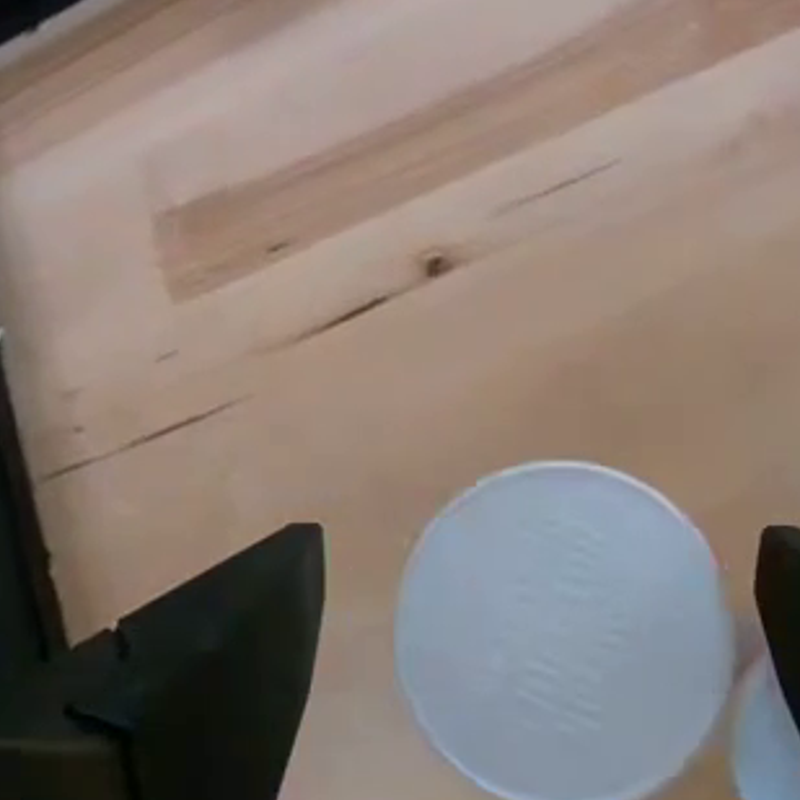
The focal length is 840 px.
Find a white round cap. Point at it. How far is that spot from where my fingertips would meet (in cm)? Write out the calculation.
Where the fingertips would meet: pixel (560, 567), depth ~ 11.0 cm
White round cap: pixel (565, 635), depth ~ 10.3 cm
Ahead = object depth - fingertip depth = 10.3 - 11.0 = -0.7 cm
Right of the fingertips ~ 0.0 cm
Down from the fingertips ~ 0.7 cm
Total distance = sqrt(ahead**2 + right**2 + down**2) = sqrt((-0.7)**2 + 0.0**2 + 0.7**2) = 1.0 cm
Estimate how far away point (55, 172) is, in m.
0.231
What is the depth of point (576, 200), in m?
0.192
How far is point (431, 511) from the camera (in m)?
0.191
